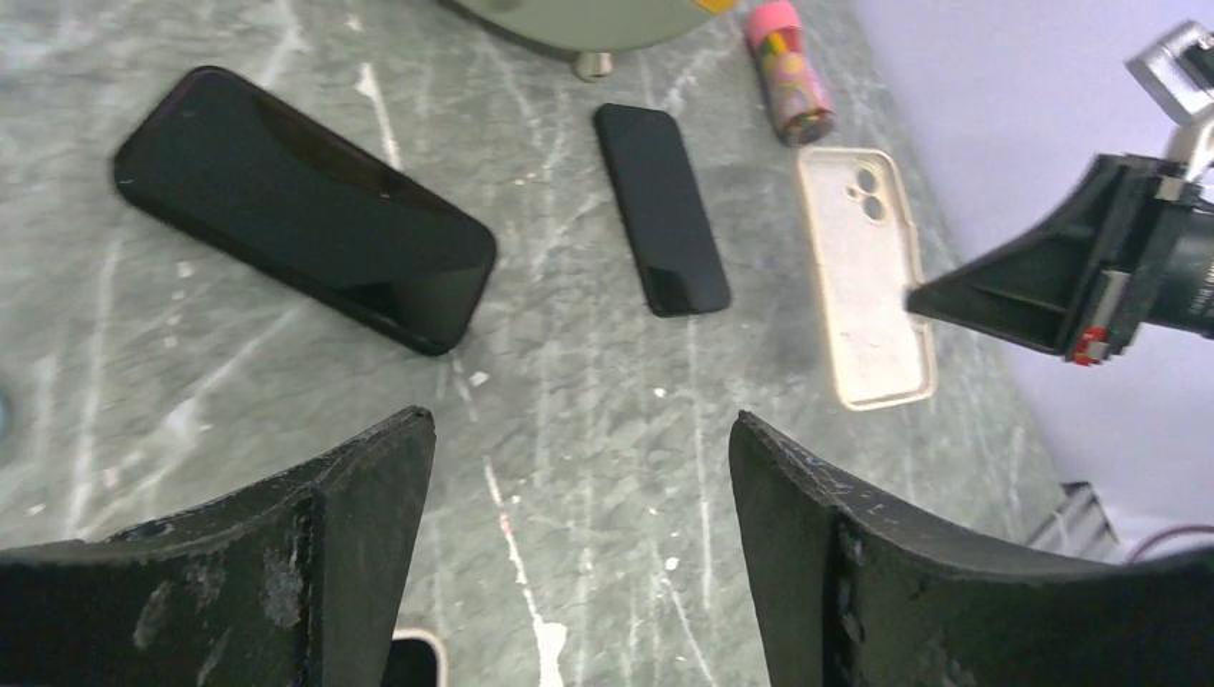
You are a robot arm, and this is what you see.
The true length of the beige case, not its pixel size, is 0.152 m.
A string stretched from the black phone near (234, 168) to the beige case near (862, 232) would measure 0.322 m.
